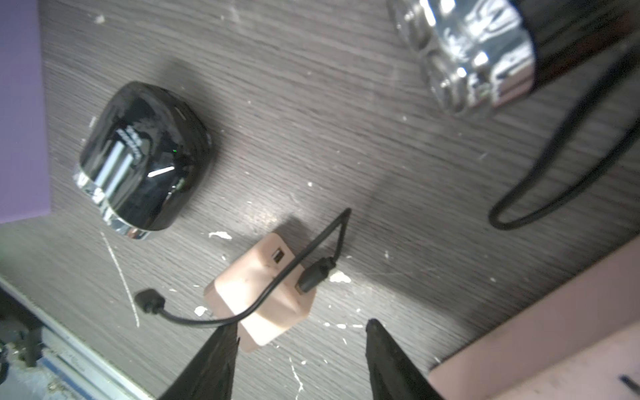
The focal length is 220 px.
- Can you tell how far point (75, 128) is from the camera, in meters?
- Point (75, 128) sits about 0.151 meters away.
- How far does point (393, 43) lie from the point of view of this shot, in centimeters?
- The camera is 8.9 centimeters from point (393, 43).
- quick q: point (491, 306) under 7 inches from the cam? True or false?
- true
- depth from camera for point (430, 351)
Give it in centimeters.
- Point (430, 351) sits about 11.4 centimeters away.
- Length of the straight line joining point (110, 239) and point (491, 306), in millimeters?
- ~242 millimeters
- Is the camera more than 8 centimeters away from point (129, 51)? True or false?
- true
